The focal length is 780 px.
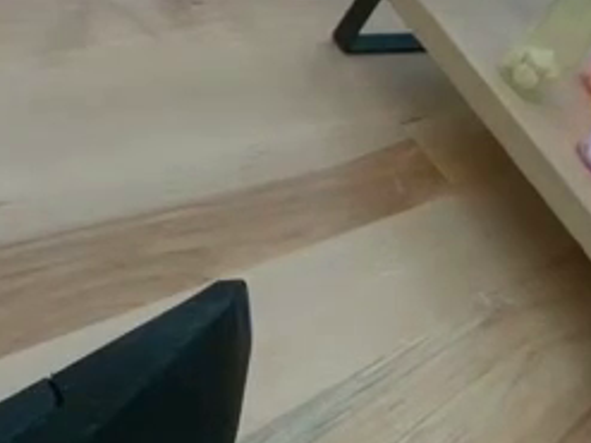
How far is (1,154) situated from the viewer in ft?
0.738

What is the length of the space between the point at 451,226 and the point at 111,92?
0.133 metres

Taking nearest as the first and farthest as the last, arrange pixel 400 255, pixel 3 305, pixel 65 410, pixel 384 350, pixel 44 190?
pixel 65 410 < pixel 3 305 < pixel 44 190 < pixel 384 350 < pixel 400 255

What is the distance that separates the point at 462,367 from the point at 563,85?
0.134m

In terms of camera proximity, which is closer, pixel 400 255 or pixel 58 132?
pixel 58 132

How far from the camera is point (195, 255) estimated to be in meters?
0.233

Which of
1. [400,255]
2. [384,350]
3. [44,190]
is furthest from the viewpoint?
[400,255]

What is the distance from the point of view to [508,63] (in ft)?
0.978

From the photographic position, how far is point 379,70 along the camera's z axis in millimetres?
340

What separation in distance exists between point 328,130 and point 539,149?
8.0 cm

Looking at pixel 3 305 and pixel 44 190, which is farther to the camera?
pixel 44 190

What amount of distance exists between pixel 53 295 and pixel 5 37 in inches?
3.64

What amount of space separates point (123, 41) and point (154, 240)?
0.083 m

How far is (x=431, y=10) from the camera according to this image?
11.91 inches

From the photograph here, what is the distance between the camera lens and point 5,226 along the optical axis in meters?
0.212

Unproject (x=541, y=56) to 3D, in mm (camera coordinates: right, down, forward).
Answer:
(96, -64, 290)

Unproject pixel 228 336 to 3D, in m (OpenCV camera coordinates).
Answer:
(-0.008, 0.014, 0.098)

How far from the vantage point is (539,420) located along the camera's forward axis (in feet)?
0.840

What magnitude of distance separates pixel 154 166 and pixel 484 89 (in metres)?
0.127

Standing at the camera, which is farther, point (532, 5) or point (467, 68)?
point (532, 5)

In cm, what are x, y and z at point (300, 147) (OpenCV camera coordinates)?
(0.3, -2.7, 28.4)

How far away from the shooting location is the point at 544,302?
0.964 ft

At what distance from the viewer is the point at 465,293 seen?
27.7cm
